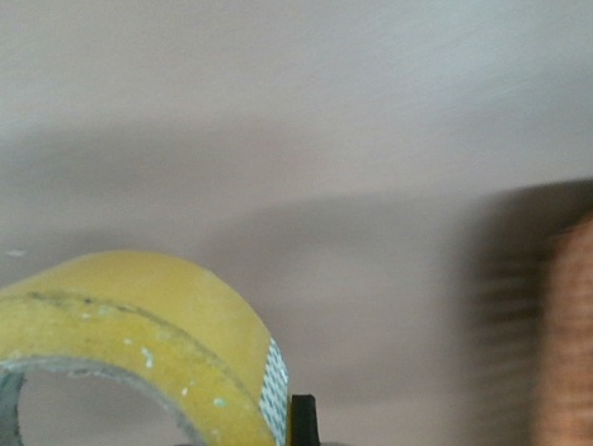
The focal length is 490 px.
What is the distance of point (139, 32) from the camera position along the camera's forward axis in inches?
8.26

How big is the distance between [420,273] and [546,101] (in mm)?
97

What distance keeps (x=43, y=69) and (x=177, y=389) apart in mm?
169

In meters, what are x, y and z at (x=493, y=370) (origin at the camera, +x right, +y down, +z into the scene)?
(0.103, 0.077, 0.253)

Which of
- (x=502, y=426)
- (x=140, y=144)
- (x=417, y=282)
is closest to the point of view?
(x=140, y=144)

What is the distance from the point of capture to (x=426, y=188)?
231mm

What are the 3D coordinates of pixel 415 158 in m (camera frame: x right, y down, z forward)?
(0.055, -0.030, 0.228)

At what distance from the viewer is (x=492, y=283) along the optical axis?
241 millimetres

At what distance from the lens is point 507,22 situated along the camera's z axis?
21.6cm

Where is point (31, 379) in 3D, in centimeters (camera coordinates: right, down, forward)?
(-13.4, 7.9, 24.2)

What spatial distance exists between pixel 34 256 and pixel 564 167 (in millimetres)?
253

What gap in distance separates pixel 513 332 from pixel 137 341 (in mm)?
208

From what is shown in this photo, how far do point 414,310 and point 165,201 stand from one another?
0.434 ft

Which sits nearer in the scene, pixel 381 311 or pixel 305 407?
pixel 305 407

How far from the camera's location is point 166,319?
10.4 cm

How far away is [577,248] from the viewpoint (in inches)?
7.37

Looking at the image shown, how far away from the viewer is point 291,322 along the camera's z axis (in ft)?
0.802

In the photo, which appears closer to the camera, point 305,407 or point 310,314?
point 305,407

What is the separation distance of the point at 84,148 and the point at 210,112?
5.9 cm

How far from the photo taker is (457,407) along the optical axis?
0.846 feet

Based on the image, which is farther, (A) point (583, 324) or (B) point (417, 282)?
(B) point (417, 282)

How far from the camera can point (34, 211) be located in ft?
0.738

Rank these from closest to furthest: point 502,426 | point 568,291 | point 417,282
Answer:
point 568,291 → point 417,282 → point 502,426
